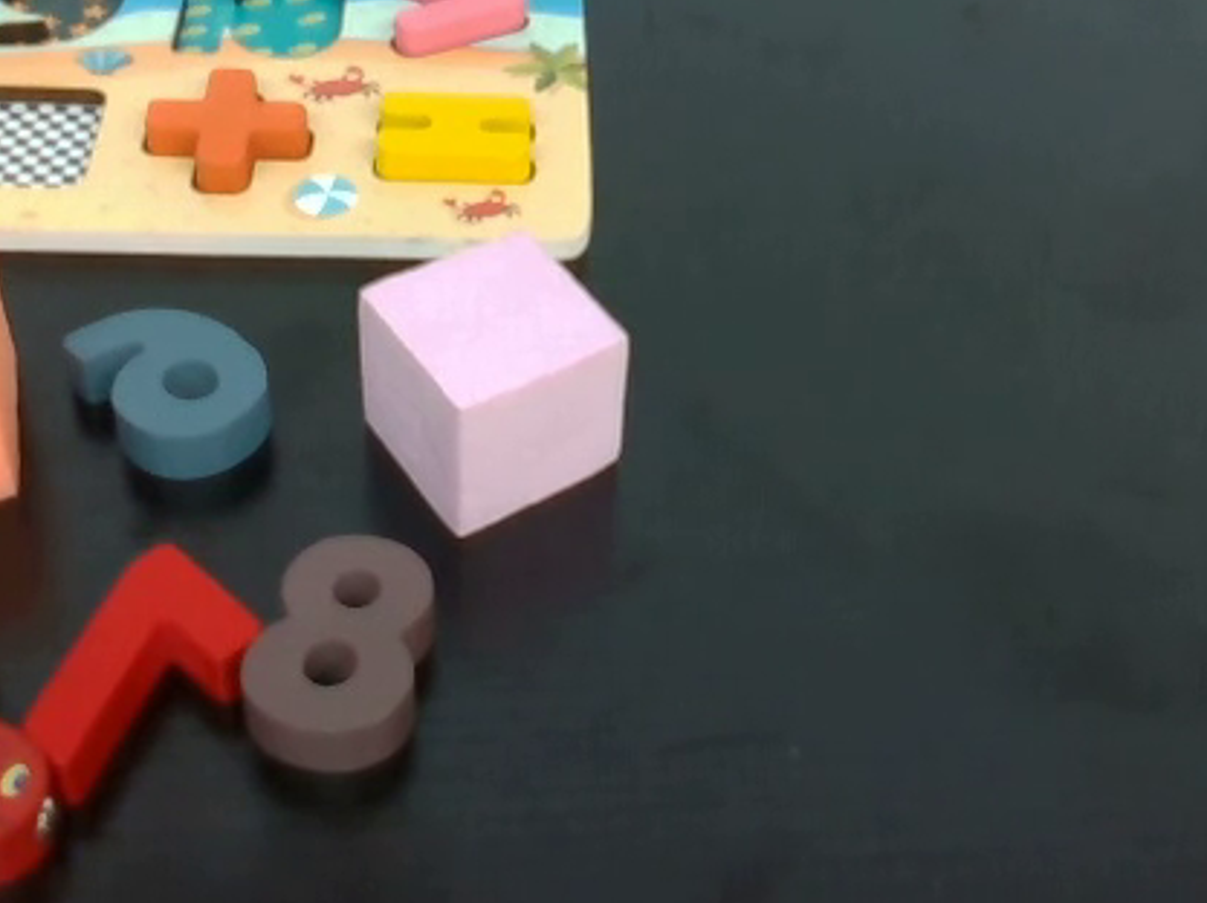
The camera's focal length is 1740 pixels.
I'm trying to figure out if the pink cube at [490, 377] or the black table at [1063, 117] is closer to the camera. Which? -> the pink cube
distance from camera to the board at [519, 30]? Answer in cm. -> 36.8 cm
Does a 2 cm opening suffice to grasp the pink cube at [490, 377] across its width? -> no
